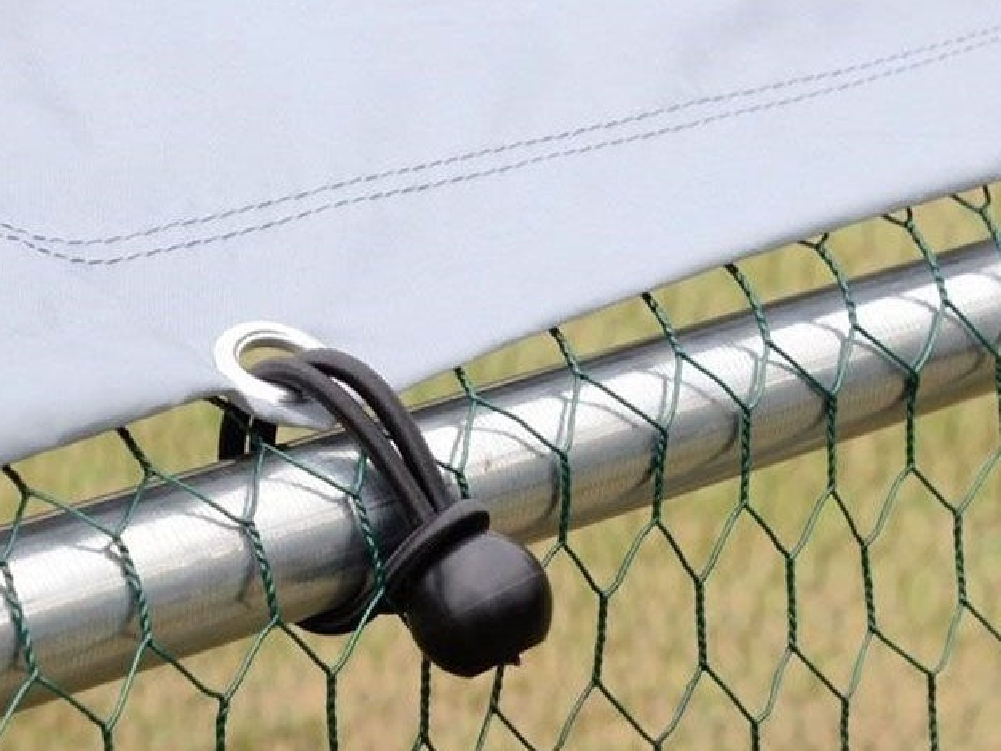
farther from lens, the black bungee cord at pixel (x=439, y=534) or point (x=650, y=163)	Point (x=650, y=163).
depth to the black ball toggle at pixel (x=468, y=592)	0.65 metres.
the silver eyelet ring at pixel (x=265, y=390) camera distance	0.67 metres.
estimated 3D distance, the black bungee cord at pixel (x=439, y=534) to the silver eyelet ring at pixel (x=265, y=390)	0.04 metres.
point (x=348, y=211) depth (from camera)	0.72 metres.
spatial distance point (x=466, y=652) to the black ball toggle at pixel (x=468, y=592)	0.01 metres.
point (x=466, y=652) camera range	0.65 metres.
